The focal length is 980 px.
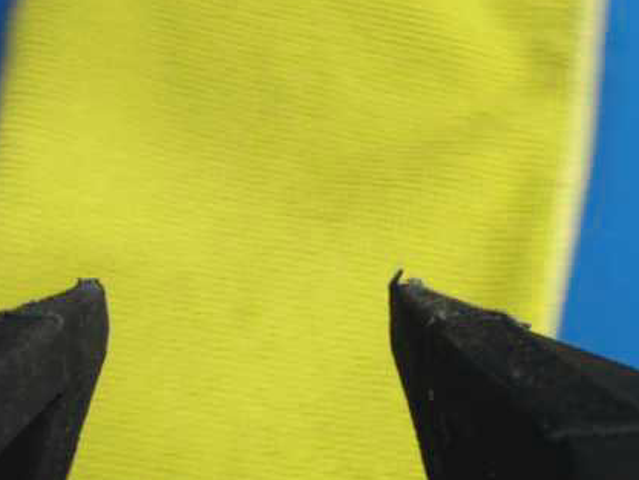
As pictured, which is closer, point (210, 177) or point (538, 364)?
point (538, 364)

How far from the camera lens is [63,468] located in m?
0.14

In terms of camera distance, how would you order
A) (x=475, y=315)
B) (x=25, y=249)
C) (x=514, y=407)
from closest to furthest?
(x=514, y=407) < (x=475, y=315) < (x=25, y=249)

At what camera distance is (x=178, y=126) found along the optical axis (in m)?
0.24

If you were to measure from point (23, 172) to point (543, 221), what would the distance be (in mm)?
129

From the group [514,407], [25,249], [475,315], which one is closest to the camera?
[514,407]

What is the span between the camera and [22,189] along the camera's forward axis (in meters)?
0.23

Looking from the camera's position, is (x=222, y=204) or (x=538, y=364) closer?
(x=538, y=364)

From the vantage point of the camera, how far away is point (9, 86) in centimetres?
23.4

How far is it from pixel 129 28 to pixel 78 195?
0.05 meters

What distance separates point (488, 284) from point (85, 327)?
0.12 metres

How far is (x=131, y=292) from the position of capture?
227mm

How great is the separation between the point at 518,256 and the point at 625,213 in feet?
0.11

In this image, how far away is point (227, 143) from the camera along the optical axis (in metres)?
0.24

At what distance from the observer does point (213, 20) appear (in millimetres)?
249

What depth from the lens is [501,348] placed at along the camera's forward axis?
0.409 feet

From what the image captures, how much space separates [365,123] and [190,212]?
5.1 cm

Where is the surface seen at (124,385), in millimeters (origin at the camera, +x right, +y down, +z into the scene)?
(-45, 34, 221)

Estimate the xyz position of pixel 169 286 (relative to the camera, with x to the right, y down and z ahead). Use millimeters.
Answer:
(-36, 11, 230)

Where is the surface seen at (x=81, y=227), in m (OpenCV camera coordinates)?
(-0.056, -0.003, 0.229)

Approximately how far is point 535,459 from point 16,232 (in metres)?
0.15

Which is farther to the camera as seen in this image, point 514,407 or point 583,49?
point 583,49

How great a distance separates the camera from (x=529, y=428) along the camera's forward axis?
0.11m
